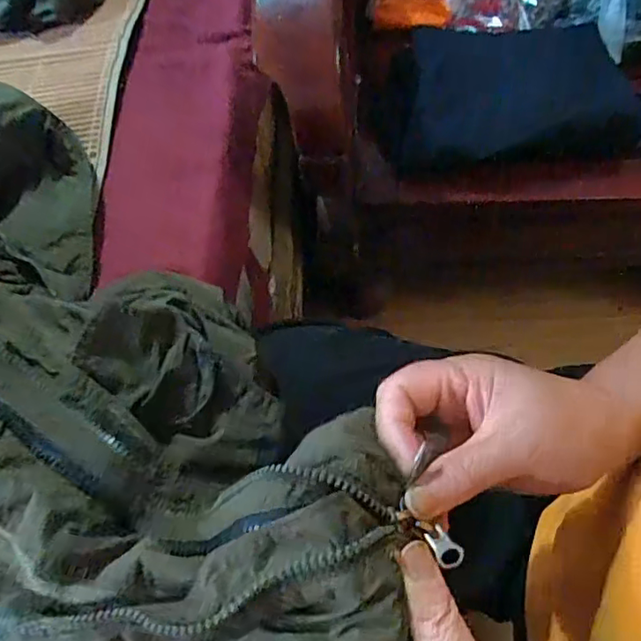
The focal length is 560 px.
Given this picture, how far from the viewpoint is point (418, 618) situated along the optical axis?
0.735 ft

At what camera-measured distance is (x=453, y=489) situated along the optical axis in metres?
0.25

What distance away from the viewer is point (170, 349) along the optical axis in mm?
348

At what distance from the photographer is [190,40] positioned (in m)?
0.59

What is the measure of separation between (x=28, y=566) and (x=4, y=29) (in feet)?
1.82

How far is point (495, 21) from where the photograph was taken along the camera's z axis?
0.72 metres

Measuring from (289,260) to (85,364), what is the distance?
0.37 meters

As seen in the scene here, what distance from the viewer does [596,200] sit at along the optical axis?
591 mm

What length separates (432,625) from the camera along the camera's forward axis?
0.720 ft

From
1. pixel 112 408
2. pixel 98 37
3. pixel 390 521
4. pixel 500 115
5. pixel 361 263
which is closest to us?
pixel 390 521

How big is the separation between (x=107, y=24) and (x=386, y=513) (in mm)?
556

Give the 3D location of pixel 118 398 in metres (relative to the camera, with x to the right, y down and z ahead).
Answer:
(-0.111, 0.043, 0.343)

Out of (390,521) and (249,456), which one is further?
(249,456)

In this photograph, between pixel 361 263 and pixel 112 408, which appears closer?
pixel 112 408

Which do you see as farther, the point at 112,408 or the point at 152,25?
the point at 152,25

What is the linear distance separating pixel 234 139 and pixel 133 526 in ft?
1.20

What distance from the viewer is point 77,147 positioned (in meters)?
0.50

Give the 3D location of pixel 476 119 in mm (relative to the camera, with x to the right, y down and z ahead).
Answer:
(191, -244, 643)

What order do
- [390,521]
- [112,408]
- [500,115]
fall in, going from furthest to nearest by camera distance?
[500,115]
[112,408]
[390,521]

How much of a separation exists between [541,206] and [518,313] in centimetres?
27.8

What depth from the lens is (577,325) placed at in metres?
0.86

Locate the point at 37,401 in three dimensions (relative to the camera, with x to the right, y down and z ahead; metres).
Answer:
(-0.151, 0.043, 0.336)

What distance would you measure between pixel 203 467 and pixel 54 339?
4.57 inches
